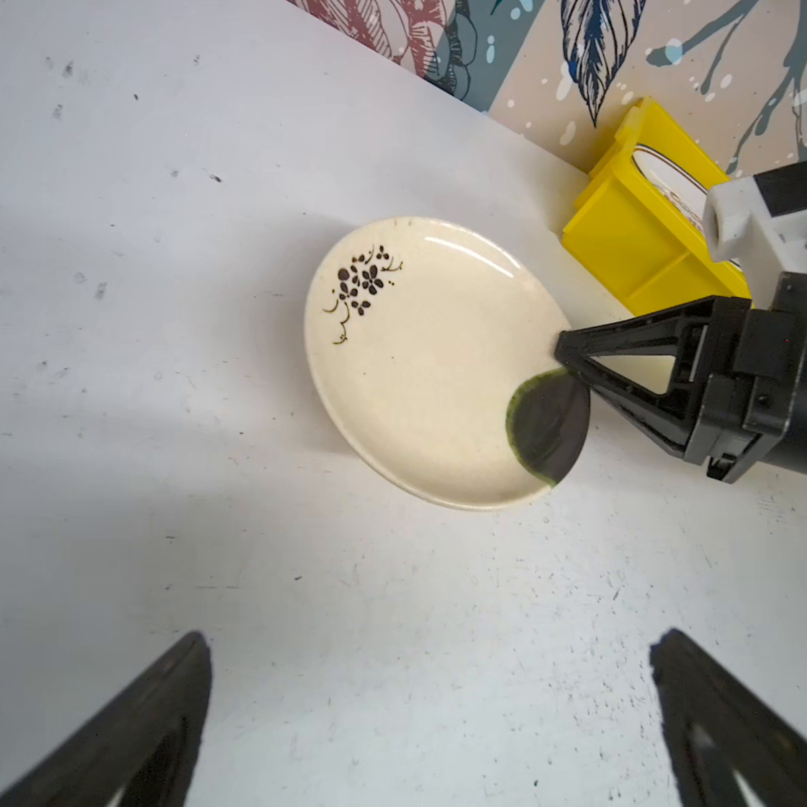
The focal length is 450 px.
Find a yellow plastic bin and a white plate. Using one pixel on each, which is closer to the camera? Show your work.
Yellow plastic bin: pixel (632, 233), depth ≈ 44.3 cm
White plate: pixel (430, 321), depth ≈ 23.5 cm
Comparison: 23.5 < 44.3
Answer: white plate
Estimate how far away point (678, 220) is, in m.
0.41
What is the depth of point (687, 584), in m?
0.35
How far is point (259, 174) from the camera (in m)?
0.31
